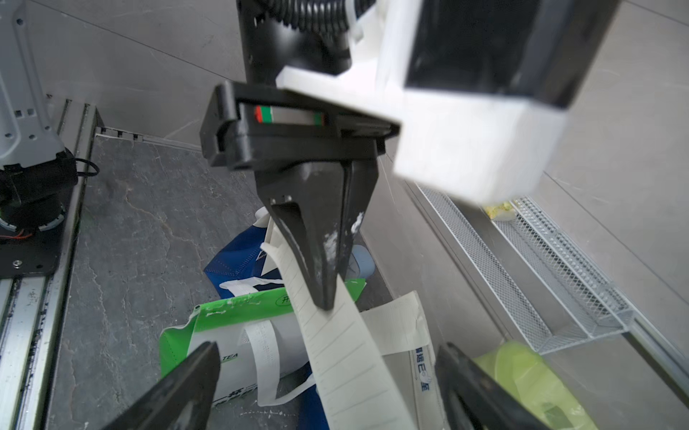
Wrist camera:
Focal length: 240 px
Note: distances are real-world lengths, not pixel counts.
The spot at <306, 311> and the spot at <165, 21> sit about 66.5 centimeters from each other.
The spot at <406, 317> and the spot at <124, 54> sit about 74.8 centimeters from each other.
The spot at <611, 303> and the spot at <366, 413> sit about 55.5 centimeters from each other.
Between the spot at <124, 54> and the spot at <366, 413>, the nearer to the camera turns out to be the spot at <366, 413>.
